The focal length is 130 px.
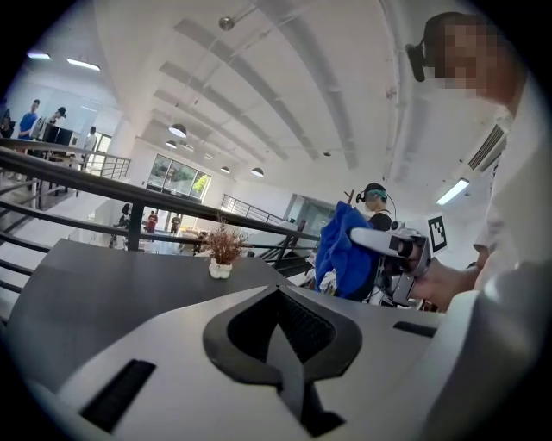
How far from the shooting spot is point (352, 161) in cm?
344.1

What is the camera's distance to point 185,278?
1.509ft

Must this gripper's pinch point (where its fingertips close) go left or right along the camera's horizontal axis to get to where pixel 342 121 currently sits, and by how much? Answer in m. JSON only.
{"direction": "right", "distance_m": 1.463}

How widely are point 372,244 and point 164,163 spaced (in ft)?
26.31

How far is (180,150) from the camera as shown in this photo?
496.6 cm

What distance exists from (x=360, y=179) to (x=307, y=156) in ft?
6.66

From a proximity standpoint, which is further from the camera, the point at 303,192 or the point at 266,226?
the point at 303,192

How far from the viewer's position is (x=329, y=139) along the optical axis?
124.54 inches

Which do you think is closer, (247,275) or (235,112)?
(247,275)

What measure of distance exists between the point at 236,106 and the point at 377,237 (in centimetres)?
465.0

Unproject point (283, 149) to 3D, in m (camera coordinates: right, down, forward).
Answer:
(0.308, -2.828, 4.661)

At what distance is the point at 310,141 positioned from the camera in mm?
3632

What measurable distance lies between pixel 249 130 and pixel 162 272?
186.92 inches

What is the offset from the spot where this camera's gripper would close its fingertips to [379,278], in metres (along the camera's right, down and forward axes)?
(0.160, 0.038, 0.060)

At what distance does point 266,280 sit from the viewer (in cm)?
72.8

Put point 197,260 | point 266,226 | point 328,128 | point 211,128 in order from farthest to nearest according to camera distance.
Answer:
point 211,128 → point 328,128 → point 266,226 → point 197,260

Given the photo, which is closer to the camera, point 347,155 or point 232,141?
point 347,155

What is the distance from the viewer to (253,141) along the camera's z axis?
4622 mm

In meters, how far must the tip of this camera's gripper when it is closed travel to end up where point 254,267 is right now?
0.78

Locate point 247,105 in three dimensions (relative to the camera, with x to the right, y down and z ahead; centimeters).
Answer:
(-75.9, -325.6, 287.4)

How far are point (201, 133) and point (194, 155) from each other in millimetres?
1337

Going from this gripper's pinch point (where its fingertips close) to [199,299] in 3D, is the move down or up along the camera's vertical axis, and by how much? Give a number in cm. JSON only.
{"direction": "down", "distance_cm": 22.9}

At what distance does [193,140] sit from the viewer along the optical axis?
5.02 m

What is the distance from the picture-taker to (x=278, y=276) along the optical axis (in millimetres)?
834

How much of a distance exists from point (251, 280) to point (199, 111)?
5512mm

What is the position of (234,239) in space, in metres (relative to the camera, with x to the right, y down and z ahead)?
(-0.180, 0.077, 0.556)

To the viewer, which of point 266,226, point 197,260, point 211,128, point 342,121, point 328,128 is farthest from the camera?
point 211,128
